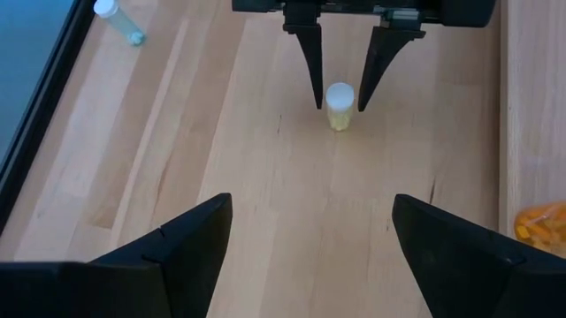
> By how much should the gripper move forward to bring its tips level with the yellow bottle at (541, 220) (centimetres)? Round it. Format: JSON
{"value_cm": 9}
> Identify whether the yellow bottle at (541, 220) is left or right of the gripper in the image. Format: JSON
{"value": "right"}
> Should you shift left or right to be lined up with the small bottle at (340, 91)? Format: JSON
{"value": "right"}
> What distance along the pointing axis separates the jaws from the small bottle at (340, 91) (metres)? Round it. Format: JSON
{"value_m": 0.16}
